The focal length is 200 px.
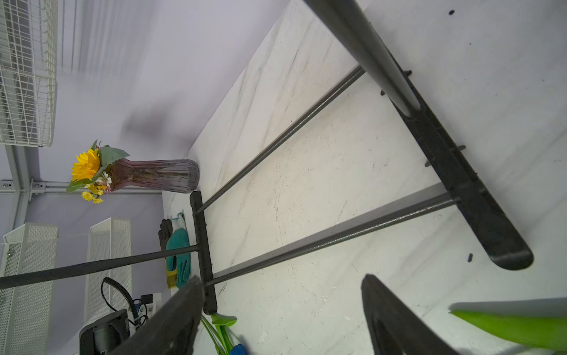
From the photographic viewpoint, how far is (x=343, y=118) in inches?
12.07

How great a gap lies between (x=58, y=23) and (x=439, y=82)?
594 millimetres

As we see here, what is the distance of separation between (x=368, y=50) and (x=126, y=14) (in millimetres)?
467

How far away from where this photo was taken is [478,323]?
0.624 ft

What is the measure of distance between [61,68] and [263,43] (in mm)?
421

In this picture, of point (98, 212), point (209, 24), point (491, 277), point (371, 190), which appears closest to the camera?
point (491, 277)

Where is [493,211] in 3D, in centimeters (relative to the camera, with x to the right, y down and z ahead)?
(18.9, 3.1, 17.6)

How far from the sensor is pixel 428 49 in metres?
0.237

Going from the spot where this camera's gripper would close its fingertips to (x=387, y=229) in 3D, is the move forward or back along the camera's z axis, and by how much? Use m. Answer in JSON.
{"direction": "forward", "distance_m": 0.160}

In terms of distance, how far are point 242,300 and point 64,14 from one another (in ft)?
1.972

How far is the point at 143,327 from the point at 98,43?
0.534 metres

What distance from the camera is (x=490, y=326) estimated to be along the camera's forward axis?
0.184 metres

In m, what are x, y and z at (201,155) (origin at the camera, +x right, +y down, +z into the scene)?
(-0.253, -0.053, 0.637)

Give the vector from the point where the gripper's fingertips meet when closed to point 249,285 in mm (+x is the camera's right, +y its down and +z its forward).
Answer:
(-68, 177, 338)

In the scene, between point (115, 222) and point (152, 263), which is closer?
point (115, 222)

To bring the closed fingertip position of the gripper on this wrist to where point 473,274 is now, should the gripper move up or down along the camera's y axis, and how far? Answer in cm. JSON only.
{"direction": "down", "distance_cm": 4.4}

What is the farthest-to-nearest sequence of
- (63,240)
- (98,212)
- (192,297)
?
(98,212)
(63,240)
(192,297)

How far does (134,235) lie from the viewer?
77.9 centimetres

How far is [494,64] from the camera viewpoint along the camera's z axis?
19.8 cm

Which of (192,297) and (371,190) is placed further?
(371,190)

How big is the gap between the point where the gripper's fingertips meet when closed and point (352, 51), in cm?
12.8

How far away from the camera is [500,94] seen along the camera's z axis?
193mm

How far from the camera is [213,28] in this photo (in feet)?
1.414

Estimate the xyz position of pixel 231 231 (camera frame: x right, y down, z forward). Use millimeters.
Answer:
(-119, 134, 490)

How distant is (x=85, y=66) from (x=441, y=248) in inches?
26.94

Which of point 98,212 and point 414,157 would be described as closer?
point 414,157

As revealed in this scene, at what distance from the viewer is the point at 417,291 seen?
0.229 m
